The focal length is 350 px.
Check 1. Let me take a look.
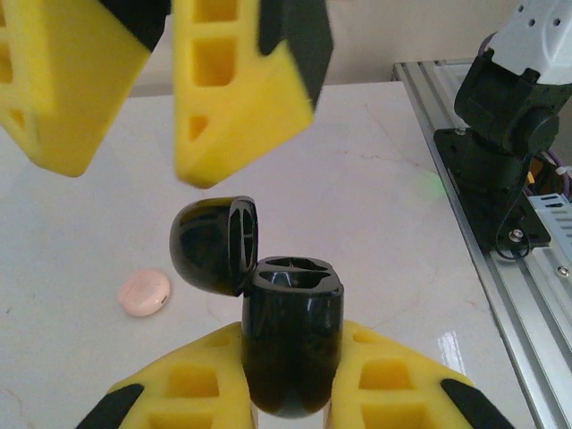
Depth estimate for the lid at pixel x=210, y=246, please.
The camera is 7.0 cm from the lid at pixel x=210, y=246.
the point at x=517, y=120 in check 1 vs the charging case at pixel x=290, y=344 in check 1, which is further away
The point at x=517, y=120 in check 1 is deeper.
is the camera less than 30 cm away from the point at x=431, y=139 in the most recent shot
Nope.
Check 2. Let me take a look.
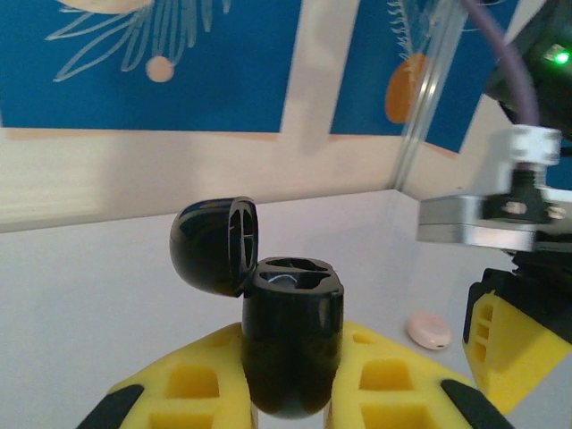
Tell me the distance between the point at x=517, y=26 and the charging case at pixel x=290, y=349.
My estimate is 87.3 cm.
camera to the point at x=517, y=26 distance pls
About 69.3 cm from the camera.
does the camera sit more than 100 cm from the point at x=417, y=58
Nope.
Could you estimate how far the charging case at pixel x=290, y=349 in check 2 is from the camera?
It's roughly 6.4 cm from the lens.
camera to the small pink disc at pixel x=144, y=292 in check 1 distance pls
Roughly 33.9 cm from the viewpoint.
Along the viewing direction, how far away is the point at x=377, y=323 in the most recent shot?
Estimated at 41.6 cm.
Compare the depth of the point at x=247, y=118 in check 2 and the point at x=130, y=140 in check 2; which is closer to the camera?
The point at x=130, y=140 in check 2 is in front.
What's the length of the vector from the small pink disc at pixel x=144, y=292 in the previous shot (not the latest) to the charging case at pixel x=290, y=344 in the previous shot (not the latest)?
I get 31.3 cm.
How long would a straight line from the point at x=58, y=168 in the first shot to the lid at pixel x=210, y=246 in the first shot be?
The distance is about 6.1 cm.
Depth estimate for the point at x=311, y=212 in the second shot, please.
Somewhere near 67.4 cm.
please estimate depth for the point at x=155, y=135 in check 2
Estimated at 53.1 cm.
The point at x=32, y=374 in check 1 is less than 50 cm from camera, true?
Yep.
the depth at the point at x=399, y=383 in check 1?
I'd estimate 6.8 cm.
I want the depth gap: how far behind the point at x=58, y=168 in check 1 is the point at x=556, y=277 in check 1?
Around 23.7 cm deeper.
